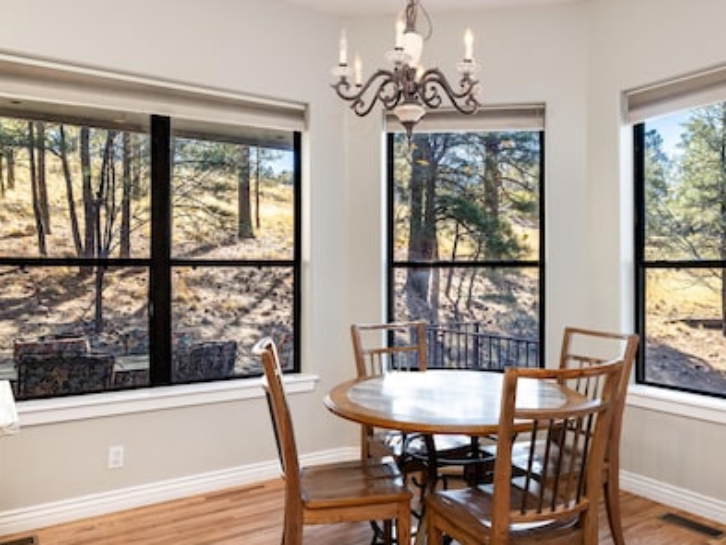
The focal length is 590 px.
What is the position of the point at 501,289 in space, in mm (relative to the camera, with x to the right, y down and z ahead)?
(939, 113, 3919)

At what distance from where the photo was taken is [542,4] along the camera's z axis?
3688 millimetres

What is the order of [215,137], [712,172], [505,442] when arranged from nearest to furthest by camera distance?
[505,442] → [712,172] → [215,137]

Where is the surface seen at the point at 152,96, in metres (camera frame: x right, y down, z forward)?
(-1.19, -1.00, 3.48)

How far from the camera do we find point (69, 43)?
3216 mm

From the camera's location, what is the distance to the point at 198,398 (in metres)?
3.57

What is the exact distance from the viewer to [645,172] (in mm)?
3485

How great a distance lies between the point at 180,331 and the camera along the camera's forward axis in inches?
144

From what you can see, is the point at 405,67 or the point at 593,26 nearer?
the point at 405,67

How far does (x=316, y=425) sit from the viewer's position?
3.95 metres

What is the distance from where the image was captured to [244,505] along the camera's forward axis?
3360mm

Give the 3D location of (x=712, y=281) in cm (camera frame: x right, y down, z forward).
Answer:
(193, 5, 312)

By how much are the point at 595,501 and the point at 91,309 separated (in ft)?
9.19

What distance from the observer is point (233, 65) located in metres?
3.67

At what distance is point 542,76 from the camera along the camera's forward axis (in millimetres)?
3724

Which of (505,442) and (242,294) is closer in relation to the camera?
(505,442)

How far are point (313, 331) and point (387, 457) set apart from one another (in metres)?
1.27

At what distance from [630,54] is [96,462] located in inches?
149

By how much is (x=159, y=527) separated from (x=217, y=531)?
31 centimetres

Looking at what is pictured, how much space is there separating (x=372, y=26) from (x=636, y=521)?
3397mm

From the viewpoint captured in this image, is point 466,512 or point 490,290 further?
point 490,290

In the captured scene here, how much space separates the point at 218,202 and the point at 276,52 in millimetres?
1017

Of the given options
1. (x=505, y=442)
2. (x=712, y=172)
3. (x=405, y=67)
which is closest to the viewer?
(x=505, y=442)
